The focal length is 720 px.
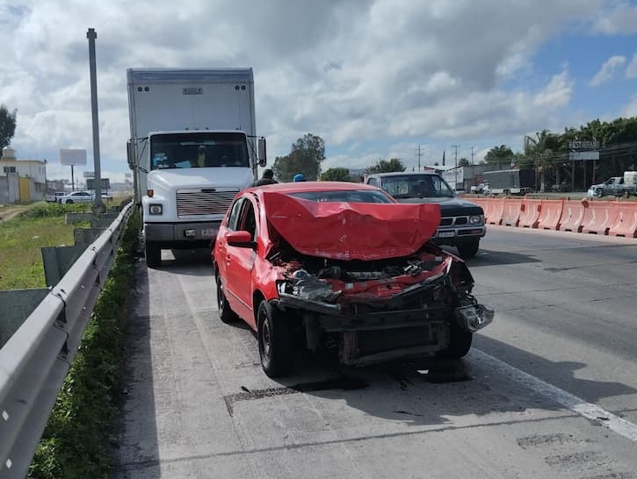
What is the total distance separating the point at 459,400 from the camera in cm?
545

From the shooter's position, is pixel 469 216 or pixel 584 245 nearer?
pixel 469 216

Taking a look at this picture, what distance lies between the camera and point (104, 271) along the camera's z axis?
27.9 feet

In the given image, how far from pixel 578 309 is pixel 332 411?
4925mm

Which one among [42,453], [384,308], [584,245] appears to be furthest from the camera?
[584,245]

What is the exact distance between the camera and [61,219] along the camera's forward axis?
3928 cm

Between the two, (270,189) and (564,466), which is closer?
(564,466)

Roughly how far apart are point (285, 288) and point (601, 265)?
9.30 m

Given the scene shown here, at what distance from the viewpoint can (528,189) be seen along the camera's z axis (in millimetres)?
77286

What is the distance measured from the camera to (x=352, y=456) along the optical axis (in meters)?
4.43

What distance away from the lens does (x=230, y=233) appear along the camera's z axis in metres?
7.66

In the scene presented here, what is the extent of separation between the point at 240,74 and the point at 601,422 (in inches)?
526

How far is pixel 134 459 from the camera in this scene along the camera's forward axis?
4.45 meters

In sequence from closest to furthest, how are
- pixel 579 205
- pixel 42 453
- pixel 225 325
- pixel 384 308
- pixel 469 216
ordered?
pixel 42 453 < pixel 384 308 < pixel 225 325 < pixel 469 216 < pixel 579 205

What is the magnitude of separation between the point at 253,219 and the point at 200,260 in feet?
27.7

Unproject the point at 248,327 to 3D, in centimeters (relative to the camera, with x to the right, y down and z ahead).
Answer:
(-82, 102, 824)

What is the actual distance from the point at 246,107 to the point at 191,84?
137 cm

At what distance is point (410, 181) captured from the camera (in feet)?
52.1

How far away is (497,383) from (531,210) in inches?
783

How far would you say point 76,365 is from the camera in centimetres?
583

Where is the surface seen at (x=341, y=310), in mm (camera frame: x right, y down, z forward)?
(173, 549, 5492)

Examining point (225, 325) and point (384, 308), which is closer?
point (384, 308)

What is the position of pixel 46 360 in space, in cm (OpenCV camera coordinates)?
(-152, 68, 391)
